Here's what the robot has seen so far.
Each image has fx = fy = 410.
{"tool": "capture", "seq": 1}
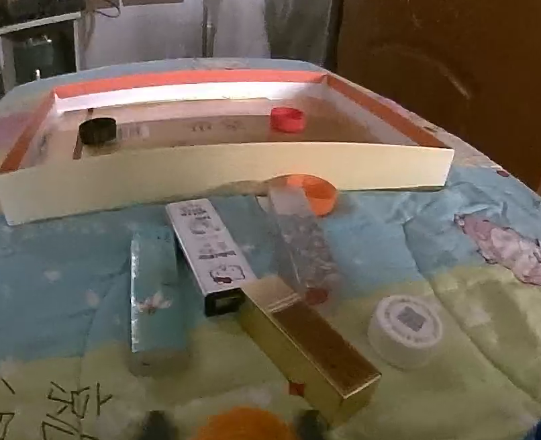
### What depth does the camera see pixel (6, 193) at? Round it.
20cm.

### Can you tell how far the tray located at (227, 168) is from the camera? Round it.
24cm.

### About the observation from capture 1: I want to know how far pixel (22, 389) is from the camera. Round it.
12cm.

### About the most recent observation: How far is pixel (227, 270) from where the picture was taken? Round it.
17cm.

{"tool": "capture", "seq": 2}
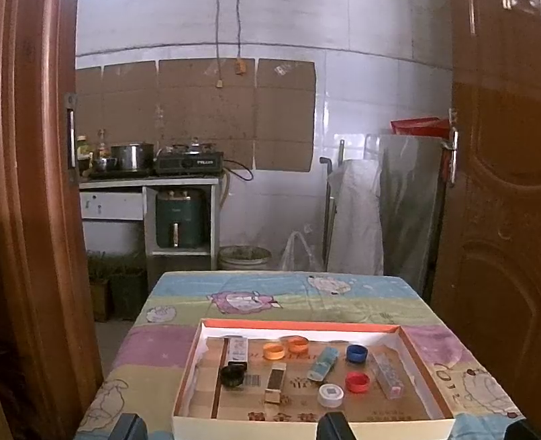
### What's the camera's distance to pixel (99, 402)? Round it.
41cm.

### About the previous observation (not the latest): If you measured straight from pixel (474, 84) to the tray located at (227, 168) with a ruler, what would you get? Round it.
68cm.

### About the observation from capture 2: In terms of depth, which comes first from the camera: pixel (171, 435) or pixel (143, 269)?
Pixel (171, 435).

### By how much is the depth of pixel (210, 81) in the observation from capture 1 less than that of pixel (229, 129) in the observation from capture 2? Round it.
192cm.

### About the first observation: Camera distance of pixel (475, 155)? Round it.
40cm.

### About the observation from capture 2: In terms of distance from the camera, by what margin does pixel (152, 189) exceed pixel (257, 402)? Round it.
150cm.

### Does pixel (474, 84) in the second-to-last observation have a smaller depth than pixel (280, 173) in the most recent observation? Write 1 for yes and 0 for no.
1

